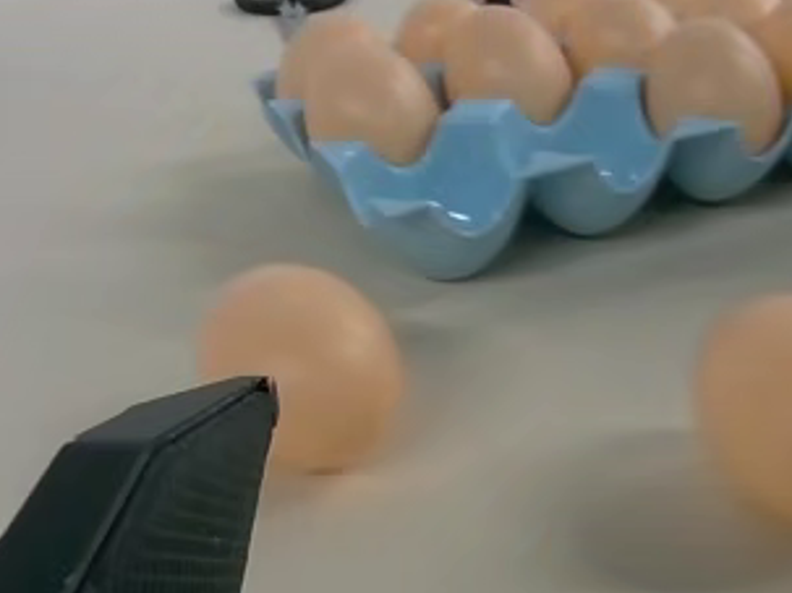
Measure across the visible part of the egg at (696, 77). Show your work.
Actual size ≈ 4.1 cm
Edges: (648, 68), (779, 94)
Size in pixels = √((779 − 648)² + (94 − 68)²) = 134 px
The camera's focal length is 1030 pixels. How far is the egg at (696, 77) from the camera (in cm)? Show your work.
Depth = focal length × actual size ÷ size in pixels = 1030 × 4.1 ÷ 134 = 31.5 cm
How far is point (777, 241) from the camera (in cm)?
31.0
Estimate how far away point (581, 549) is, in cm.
19.2
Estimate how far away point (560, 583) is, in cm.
18.4
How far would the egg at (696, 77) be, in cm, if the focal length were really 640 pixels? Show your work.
Depth = focal length × actual size ÷ size in pixels = 640 × 4.1 ÷ 134 = 19.6 cm
